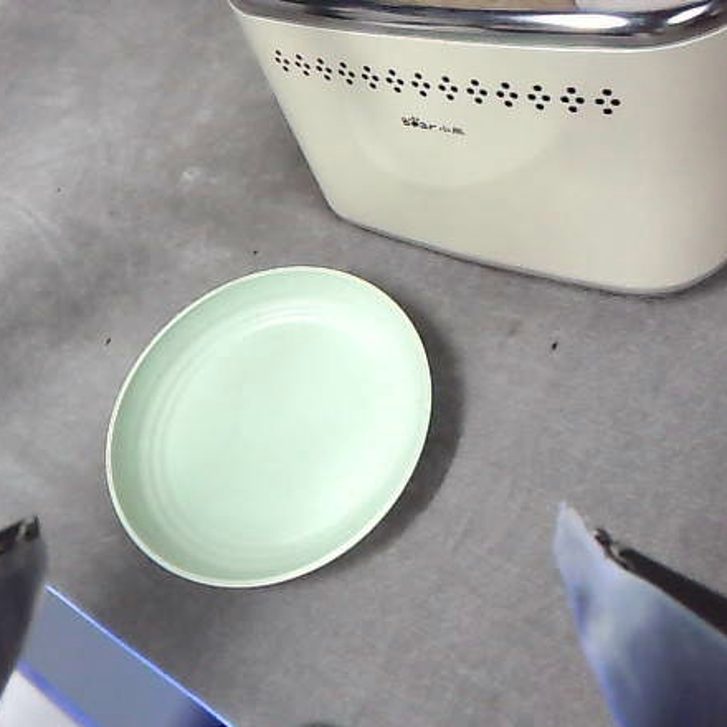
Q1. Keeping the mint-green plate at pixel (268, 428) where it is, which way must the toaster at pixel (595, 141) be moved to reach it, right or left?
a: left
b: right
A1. a: left

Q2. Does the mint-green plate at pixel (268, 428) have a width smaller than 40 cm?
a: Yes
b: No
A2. a: Yes

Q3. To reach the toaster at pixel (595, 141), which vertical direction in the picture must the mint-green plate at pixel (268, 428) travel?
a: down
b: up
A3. b: up

